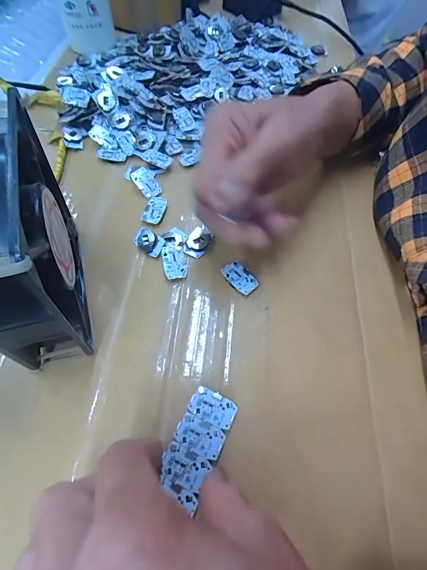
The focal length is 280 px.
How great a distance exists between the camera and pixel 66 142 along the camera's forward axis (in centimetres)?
29.0

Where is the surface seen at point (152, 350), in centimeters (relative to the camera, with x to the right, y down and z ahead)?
(-4.4, 4.8, 20.5)

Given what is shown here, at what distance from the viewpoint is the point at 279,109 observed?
177 millimetres

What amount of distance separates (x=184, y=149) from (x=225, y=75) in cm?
11.7

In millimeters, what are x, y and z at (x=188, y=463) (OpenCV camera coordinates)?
(-15, 106, 169)

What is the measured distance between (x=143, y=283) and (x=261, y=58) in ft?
1.176

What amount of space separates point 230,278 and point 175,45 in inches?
13.79

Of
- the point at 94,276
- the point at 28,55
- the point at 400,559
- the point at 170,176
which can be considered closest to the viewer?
the point at 400,559

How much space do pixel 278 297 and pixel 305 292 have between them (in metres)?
0.023

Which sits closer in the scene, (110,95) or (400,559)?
(400,559)

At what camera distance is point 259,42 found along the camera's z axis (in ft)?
1.315

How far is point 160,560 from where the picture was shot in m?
0.076

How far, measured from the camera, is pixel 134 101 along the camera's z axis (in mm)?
299

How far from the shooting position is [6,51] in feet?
1.148

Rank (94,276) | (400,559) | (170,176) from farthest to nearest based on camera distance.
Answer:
(170,176) → (94,276) → (400,559)

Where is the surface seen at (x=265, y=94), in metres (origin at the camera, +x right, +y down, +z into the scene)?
(0.064, -0.234, 0.347)

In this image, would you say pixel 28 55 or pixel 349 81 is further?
pixel 28 55

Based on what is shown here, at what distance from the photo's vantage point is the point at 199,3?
0.466m

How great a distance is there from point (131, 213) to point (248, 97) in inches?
8.32

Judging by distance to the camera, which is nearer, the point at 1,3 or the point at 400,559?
the point at 400,559

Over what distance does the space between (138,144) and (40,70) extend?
8.44 inches

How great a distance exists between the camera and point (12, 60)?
1.151ft

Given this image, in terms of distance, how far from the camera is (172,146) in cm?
30.0
